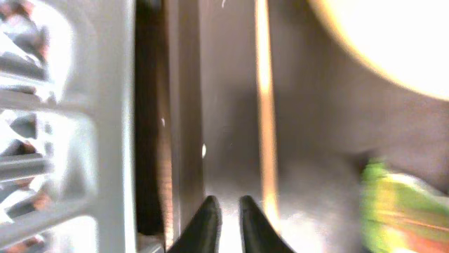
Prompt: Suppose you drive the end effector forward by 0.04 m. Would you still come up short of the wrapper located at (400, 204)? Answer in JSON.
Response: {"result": false}

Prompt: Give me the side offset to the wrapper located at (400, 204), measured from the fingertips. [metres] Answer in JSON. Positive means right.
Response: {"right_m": 0.089}

